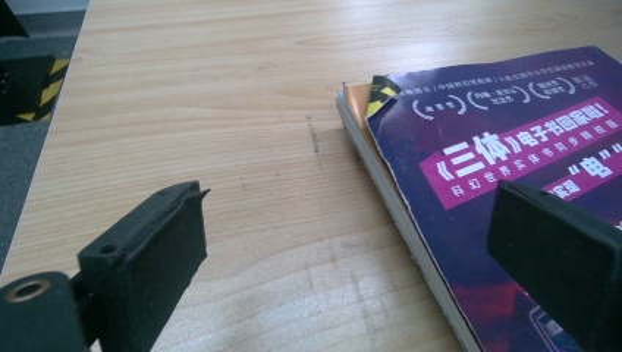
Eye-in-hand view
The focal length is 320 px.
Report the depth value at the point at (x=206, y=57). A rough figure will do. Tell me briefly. Roughly 9 inches.
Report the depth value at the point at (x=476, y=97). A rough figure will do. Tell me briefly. Roughly 7 inches.
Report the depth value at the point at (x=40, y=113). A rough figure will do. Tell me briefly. Roughly 41 inches.
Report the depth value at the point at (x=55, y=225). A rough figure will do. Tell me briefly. Roughly 6 inches.
